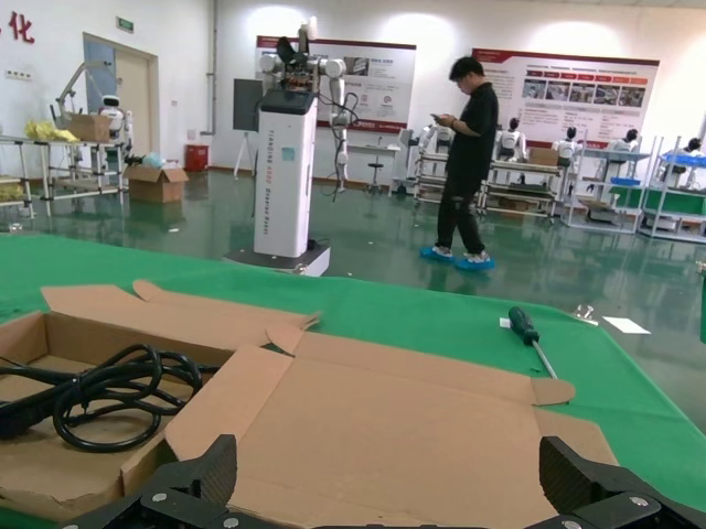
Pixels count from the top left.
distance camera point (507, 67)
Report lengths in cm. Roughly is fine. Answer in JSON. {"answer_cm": 586}
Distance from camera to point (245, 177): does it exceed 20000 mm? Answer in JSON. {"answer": false}
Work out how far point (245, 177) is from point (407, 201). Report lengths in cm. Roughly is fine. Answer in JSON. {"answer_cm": 256}
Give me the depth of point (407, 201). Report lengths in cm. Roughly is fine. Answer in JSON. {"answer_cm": 613}
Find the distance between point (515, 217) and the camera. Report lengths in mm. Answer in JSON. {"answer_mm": 5796}
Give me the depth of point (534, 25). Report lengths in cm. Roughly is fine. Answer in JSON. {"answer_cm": 569}
